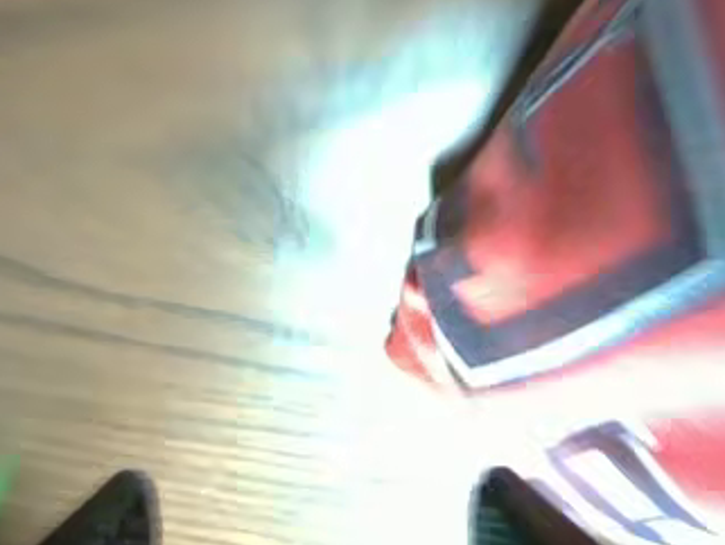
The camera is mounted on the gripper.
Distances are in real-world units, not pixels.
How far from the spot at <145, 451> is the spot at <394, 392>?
78 millimeters.
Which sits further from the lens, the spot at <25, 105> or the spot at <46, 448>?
The spot at <46, 448>.
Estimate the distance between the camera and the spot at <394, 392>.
180 millimeters.
